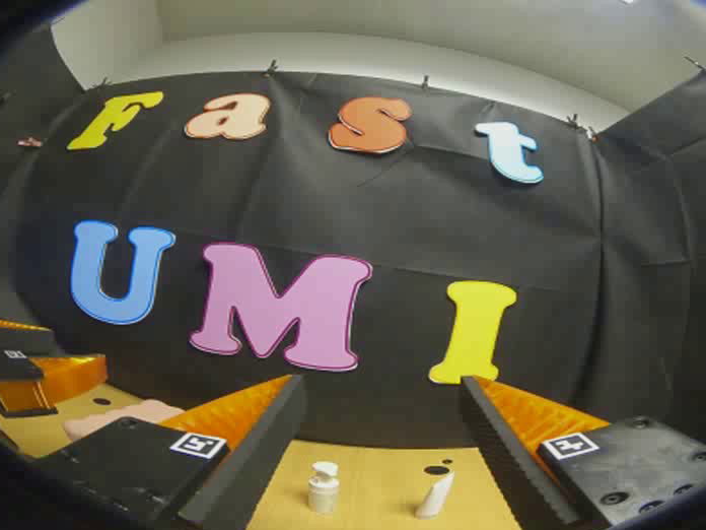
Question: For this image, is the tilted white tube located at 434,495 less than 20 cm away from the camera?
Answer: Nope

Question: What is the distance between the camera and the small white pump bottle located at 323,487?
Answer: 33.6 cm

Question: How far does the camera sit from the point at 467,43?
Answer: 143.9 cm

Question: Which one is closer to the lens, the point at 145,126 or the point at 211,58, in this image?
Answer: The point at 145,126

Question: distance from camera to the point at 278,178?
Answer: 72.4 cm

Question: I'd like the distance from the camera to the point at 610,301.
Answer: 67.3 cm

Question: Which is closest to the camera between the point at 251,78 and the point at 109,299?
Answer: The point at 109,299

